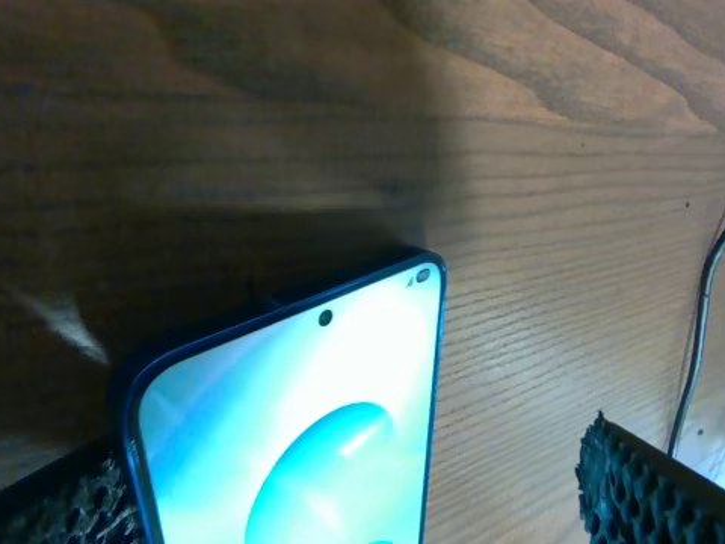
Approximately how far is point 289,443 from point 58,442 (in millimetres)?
40

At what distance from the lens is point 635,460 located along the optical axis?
77 millimetres

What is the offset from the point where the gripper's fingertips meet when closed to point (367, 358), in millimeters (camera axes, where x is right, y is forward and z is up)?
(0, 8, 16)

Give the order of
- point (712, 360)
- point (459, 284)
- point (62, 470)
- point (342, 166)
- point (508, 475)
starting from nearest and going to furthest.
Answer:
point (62, 470), point (342, 166), point (459, 284), point (508, 475), point (712, 360)

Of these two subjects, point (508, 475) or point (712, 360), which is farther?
point (712, 360)

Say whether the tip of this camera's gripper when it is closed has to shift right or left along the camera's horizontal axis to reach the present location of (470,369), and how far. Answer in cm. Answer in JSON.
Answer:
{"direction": "right", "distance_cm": 3.2}

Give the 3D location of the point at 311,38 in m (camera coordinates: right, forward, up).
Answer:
(-0.009, 0.087, 0.041)

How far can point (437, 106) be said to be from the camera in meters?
0.108

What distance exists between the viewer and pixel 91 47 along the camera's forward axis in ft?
0.228

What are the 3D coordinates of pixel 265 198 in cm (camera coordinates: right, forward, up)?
(-1.8, 9.2, 1.4)

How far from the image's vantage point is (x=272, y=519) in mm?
98

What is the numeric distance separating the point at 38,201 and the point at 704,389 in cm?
36.1

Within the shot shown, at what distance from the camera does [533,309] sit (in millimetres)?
158

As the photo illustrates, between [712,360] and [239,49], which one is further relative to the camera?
[712,360]

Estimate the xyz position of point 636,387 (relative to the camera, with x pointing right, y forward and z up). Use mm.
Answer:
(133, 234, -56)

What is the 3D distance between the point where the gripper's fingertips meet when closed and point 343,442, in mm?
12

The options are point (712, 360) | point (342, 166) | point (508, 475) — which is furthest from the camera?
point (712, 360)

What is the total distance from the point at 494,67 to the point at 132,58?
0.079 metres

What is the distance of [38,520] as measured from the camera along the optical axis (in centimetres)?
6.4

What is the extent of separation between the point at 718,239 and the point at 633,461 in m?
0.205

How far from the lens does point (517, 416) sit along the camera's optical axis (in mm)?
175

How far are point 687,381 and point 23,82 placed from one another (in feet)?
1.042

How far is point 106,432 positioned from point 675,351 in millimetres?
265

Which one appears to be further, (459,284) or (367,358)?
(459,284)

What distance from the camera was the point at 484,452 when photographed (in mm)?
170

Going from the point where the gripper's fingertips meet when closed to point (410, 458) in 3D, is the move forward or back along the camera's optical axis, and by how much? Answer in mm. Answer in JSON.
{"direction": "forward", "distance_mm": 30}

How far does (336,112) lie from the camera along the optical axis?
0.311 feet
